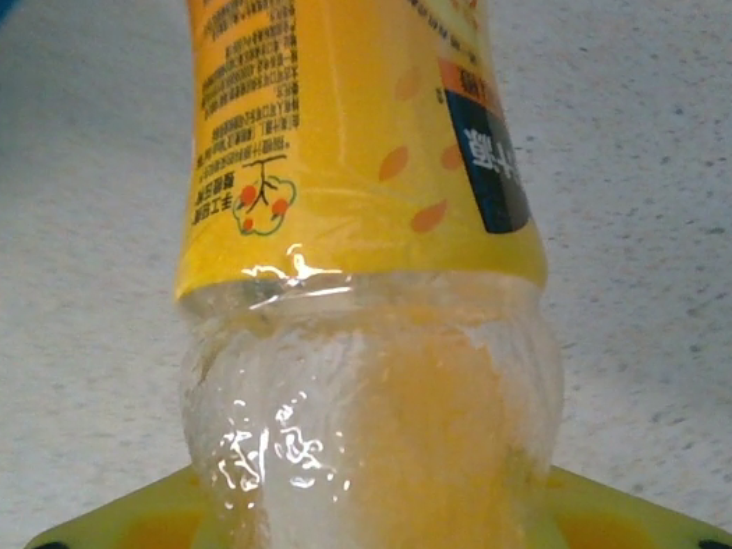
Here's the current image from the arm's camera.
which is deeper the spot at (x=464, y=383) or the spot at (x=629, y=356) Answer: the spot at (x=629, y=356)
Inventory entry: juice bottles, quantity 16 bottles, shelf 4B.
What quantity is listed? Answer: The listed quantity is 16 bottles.
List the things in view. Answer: Bottle, yellow label, gripper fingers, speckled surface.
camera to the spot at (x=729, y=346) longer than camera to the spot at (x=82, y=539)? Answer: yes
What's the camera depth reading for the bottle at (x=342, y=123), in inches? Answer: approximately 2.7 in
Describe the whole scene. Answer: A clear plastic bottle with a yellow and orange label is seen close up, with the label's printing upside down. Behind it is a pale, speckled surface. Yellowish gripper parts show at the bottom edge on both sides of the bottle.
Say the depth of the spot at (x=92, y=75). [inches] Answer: approximately 19.4 in
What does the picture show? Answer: It shows a close-up of a clear plastic bottle with a yellow label, between yellowish gripper fingers over a speckled pale surface.
